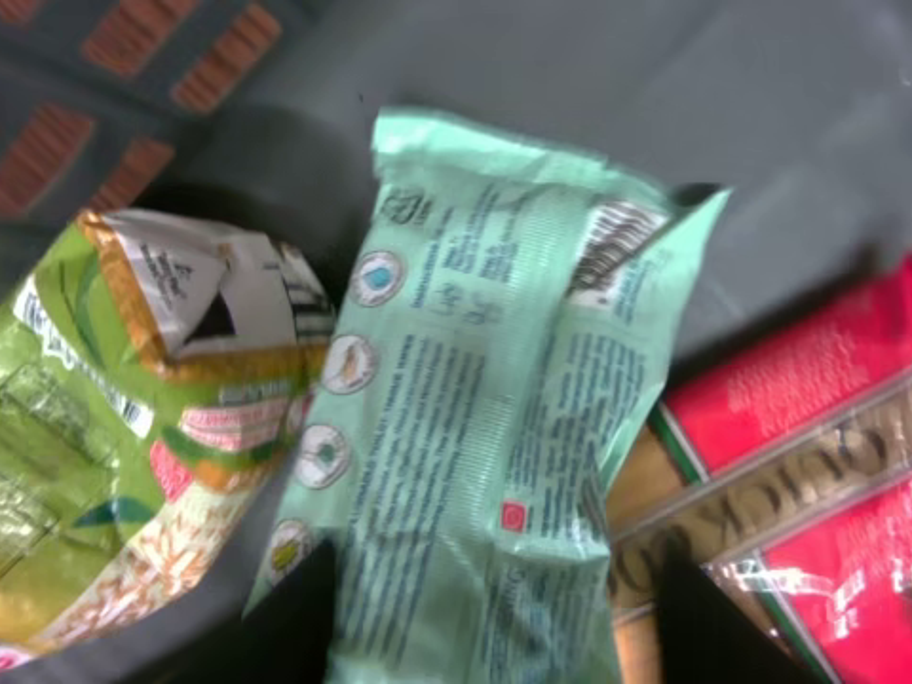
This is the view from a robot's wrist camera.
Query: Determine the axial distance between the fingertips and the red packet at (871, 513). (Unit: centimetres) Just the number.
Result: 2.5
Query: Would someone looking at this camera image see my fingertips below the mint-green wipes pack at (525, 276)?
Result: yes
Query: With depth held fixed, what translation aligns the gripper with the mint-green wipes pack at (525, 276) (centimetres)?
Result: right by 0.7; up by 3.9
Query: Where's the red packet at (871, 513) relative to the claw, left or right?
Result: right
